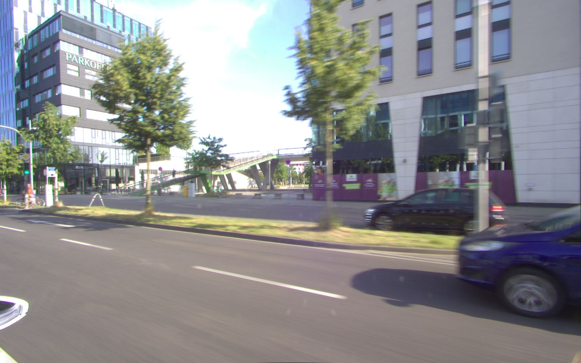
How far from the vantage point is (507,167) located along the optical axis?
17.4 metres

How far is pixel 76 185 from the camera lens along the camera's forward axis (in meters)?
49.5

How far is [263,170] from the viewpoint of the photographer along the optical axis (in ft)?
217

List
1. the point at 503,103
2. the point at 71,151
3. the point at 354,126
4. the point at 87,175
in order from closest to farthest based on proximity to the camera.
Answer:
the point at 503,103, the point at 354,126, the point at 71,151, the point at 87,175

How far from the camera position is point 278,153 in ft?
181

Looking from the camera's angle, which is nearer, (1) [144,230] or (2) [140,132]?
(1) [144,230]

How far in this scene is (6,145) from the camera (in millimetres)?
24465

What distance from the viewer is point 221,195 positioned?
31140 mm

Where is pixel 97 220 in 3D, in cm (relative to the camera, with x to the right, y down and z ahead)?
(-870, 146, 1335)

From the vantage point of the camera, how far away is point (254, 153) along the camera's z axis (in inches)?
2212

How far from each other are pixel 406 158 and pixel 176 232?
15.9 meters

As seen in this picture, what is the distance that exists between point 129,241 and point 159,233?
1.49m

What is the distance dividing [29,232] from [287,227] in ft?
28.2

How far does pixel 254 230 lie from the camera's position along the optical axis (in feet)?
30.1

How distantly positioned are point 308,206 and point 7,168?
24.3 meters

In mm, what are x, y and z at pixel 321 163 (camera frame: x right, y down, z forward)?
(2425, -1786, 23805)

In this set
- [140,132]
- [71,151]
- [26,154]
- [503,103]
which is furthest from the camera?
[26,154]

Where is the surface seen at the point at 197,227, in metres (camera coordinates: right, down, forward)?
(-3.22, 1.34, 10.21)

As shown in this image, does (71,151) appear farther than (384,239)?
Yes

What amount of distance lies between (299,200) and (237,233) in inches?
637

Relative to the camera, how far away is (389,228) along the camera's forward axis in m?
9.82

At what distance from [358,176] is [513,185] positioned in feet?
30.4

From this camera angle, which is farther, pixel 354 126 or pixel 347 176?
pixel 347 176
